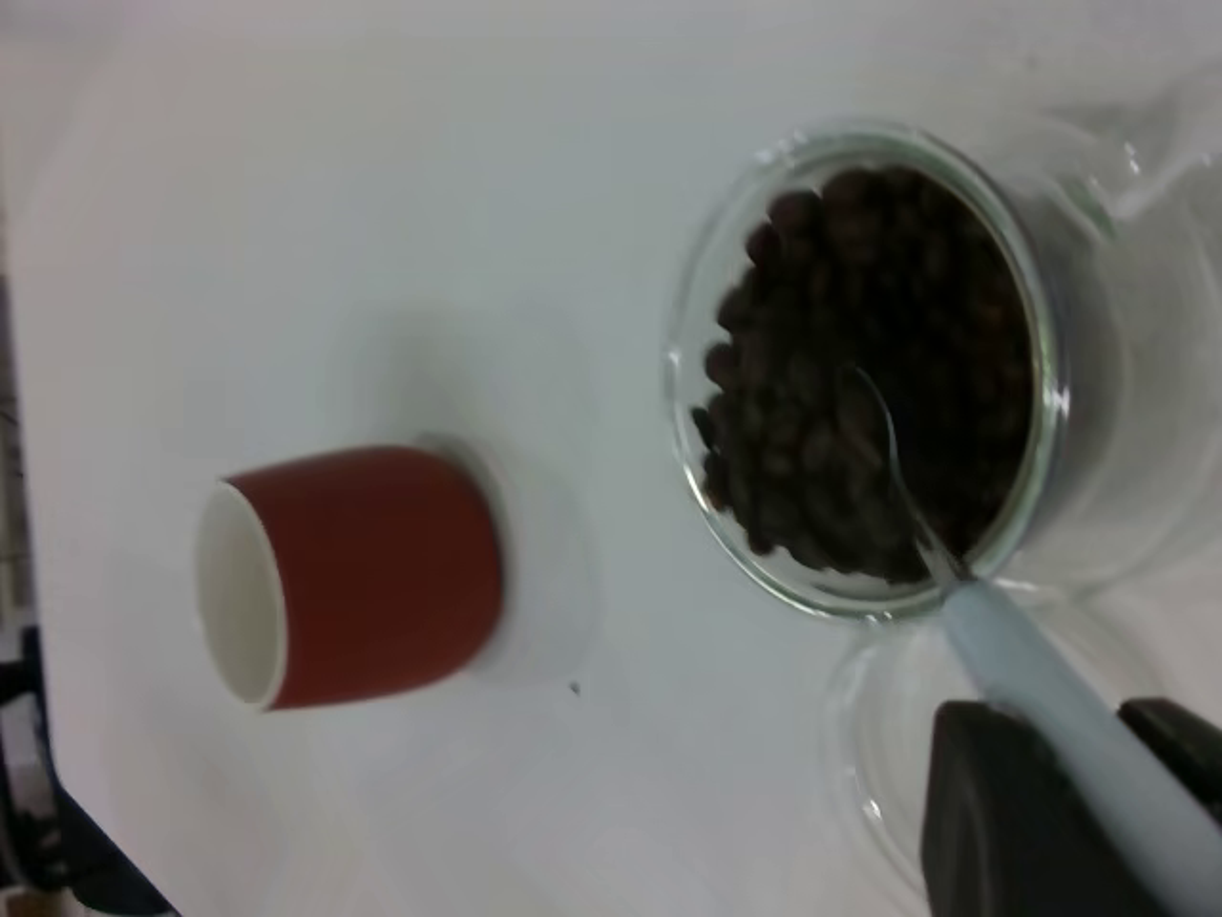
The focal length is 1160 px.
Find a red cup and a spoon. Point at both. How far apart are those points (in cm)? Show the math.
Red cup: pixel (350, 564), depth ≈ 38.6 cm
Spoon: pixel (1165, 835), depth ≈ 11.4 cm
Difference in the image plane ≈ 13.8 cm
Depth difference = 38.6 - 11.4 = 27.2 cm
Total distance = sqrt(difference in the image plane^2 + depth difference^2) = sqrt(13.8^2 + 27.2^2) = 30.5 cm
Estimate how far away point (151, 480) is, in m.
0.70
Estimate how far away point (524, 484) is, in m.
0.41
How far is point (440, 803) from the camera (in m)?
0.49
